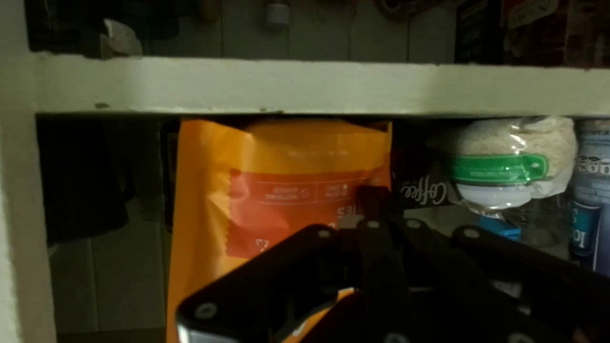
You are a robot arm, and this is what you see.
Kindly provide the distance between the green label @ [498, 168] and the blue can @ [591, 190]. Answer in centimeters. 11.9 centimetres
distance camera pixel [337, 290]
Answer in centimeters. 12.5 centimetres
distance from camera to the blue can @ [591, 190], in centimeters? 27.8 centimetres
